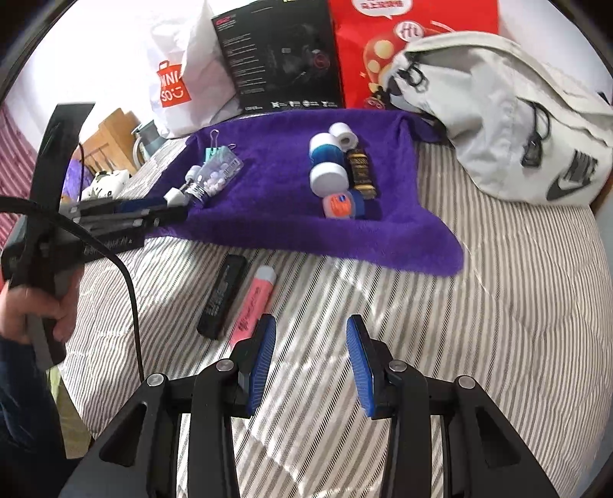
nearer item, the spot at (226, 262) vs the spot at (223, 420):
the spot at (223, 420)
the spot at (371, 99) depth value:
28 cm
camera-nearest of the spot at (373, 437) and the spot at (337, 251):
the spot at (373, 437)
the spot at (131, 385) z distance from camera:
16 cm
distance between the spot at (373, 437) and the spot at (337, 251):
15 cm
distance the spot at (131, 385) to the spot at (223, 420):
21 cm
